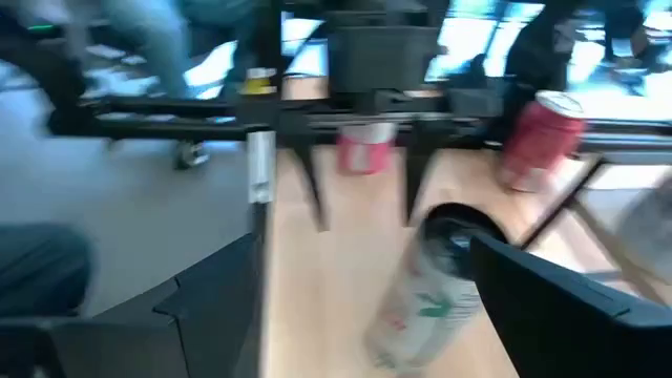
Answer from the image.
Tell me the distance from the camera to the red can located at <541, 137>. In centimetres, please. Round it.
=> Approx. 39 cm
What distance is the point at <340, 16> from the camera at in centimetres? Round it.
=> Approx. 22 cm
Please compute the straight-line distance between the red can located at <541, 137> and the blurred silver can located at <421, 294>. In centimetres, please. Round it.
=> Approx. 29 cm
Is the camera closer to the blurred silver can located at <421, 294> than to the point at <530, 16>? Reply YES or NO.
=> YES
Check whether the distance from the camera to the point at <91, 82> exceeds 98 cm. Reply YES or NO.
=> NO
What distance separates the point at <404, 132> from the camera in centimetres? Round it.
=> Approx. 47 cm
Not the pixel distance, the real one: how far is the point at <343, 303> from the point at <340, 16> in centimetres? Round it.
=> Approx. 24 cm
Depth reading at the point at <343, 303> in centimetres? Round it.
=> Approx. 32 cm
